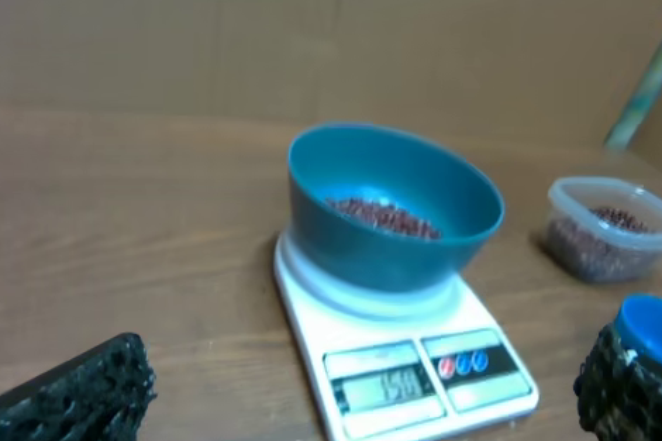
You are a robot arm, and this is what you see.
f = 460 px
approach-axis distance from the fingertips to the scale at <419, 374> (metres): 0.148
the blue bowl at <371, 162> distance from lens (metres): 0.422
the scale offset left or right of the gripper (metres; positive means left): -0.029
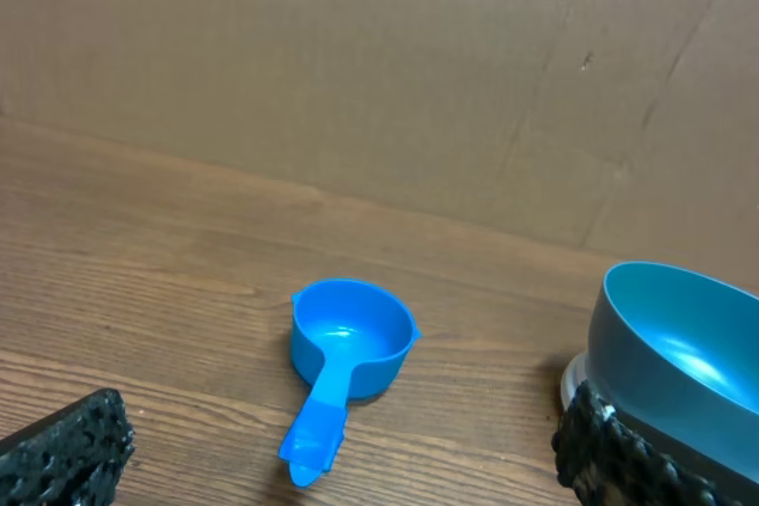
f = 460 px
approach-axis distance from the fingertips to the small blue plastic handled scoop (metres): 0.228
the blue bowl at <693, 345> distance from lens (metres): 0.371
the blue bowl at <693, 345> offset left or right of the gripper (metres; use signs: + is left): -0.280
